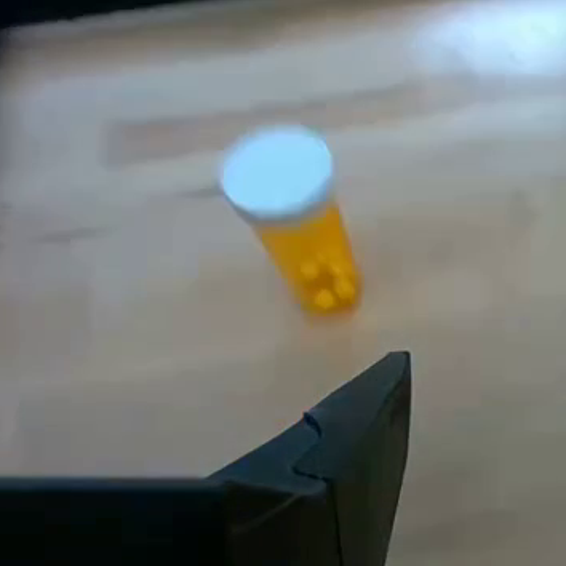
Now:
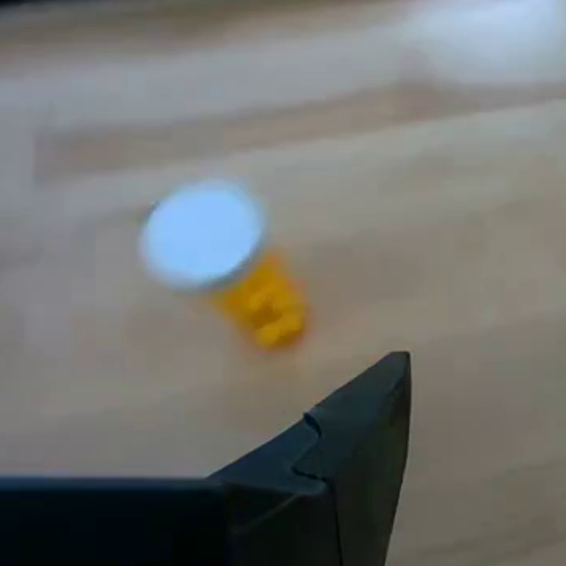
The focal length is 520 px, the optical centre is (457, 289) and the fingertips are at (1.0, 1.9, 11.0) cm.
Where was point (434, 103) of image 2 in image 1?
[473, 92]
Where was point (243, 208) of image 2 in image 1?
[316, 147]
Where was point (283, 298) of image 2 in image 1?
[339, 264]
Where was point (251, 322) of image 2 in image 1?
[306, 288]
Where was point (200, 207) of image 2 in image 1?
[274, 146]
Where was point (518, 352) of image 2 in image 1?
[558, 324]
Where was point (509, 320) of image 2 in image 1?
[548, 293]
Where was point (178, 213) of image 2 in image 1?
[251, 157]
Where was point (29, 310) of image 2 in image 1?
[93, 280]
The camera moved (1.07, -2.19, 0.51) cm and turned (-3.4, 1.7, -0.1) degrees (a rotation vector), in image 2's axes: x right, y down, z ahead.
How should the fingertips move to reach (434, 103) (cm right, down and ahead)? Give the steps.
In image 1: (473, 92)
Lens distortion: small
With the camera's turn undone = (473, 92) rotated by (3.4, -1.7, 0.1) degrees = (458, 56)
Disparity in y = 56 − 103 = -47 px
Pixels from centre = 56 − 289 = -233 px
Depth = (focal length × move down − pixels from centre × move ahead) ÷ disparity = (520 × (-2.19) − (-233) × 0.51) ÷ (-47) = (-1138.8 − (-118.83)) ÷ (-47) = -1019.97 ÷ (-47) = 21.7 cm
Right of the camera = (x − centre x) × depth ÷ focal length = (434 − 457) × 21.7 ÷ 520 = -1.0 cm
Down from the camera = (y − centre y) × depth ÷ focal length = (103 − 289) × 21.7 ÷ 520 = -7.8 cm
From the fingertips = (right, down, depth) − fingertips = (-1.0, -7.8, 21.7) − (1.0, 1.9, 11.0) = (-2.0, -9.7, 10.7) cm
Is that point where the fingertips would close? no
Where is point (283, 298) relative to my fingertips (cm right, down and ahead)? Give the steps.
In image 1: (339, 264)
Lens distortion: small
With the camera's turn undone = (339, 264) rotated by (3.4, -1.7, 0.1) degrees = (322, 232)
Disparity in y = 232 − 298 = -66 px
Pixels from centre = 232 − 289 = -57 px
Depth = (focal length × move down − pixels from centre × move ahead) ÷ disparity = (520 × (-2.19) − (-57) × 0.51) ÷ (-66) = (-1138.8 − (-29.07)) ÷ (-66) = -1109.73 ÷ (-66) = 16.8 cm
Right of the camera = (x − centre x) × depth ÷ focal length = (283 − 457) × 16.8 ÷ 520 = -5.6 cm
Down from the camera = (y − centre y) × depth ÷ focal length = (298 − 289) × 16.8 ÷ 520 = 0.3 cm
From the fingertips = (right, down, depth) − fingertips = (-5.6, 0.3, 16.8) − (1.0, 1.9, 11.0) = (-6.6, -1.6, 5.8) cm
Is that point where the fingertips would close? no
